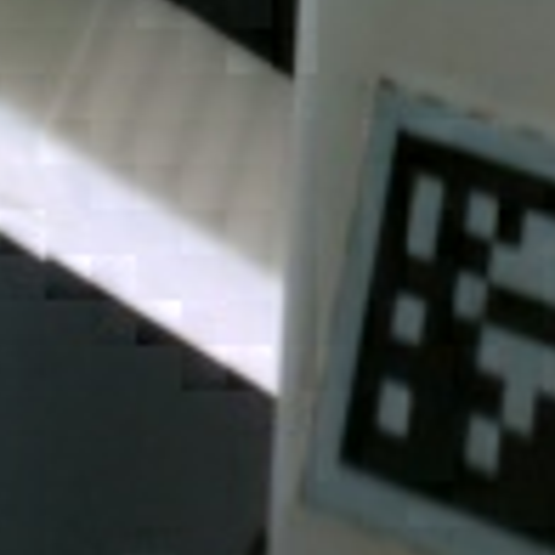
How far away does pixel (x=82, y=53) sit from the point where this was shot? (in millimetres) 182mm
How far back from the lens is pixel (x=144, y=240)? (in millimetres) 177mm
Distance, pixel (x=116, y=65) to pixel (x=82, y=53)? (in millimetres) 6mm
